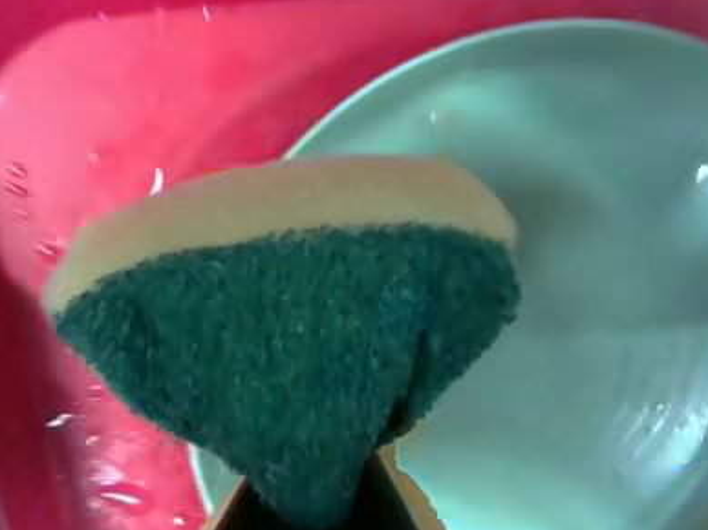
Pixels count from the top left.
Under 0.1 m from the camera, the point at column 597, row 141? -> no
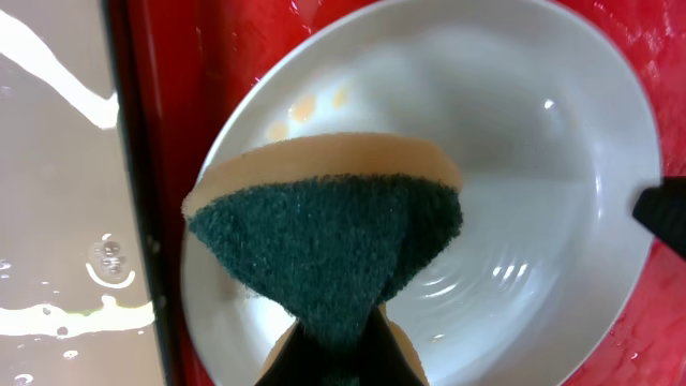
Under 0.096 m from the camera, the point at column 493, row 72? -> no
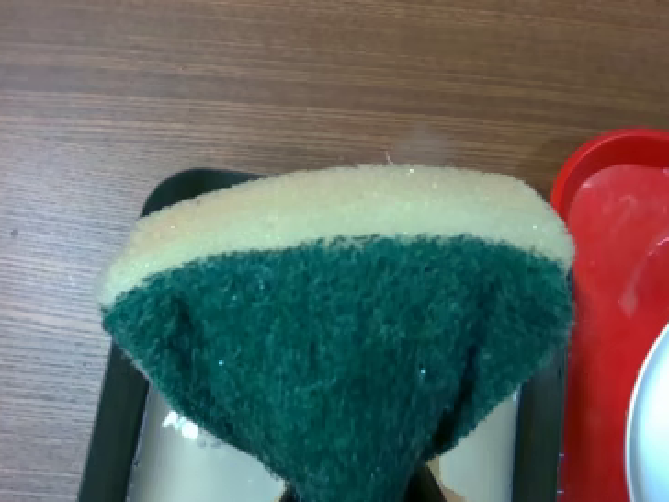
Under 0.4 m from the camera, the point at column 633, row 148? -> yes
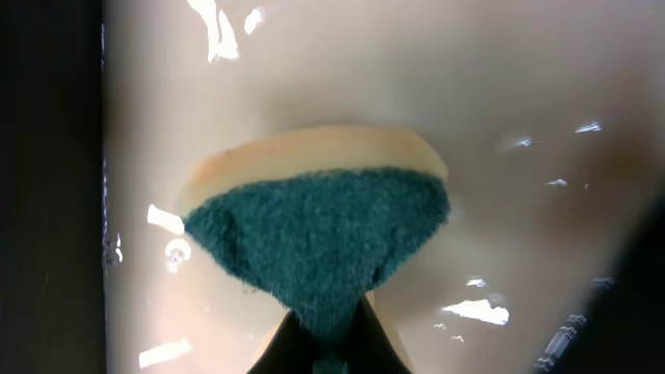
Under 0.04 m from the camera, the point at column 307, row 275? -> no
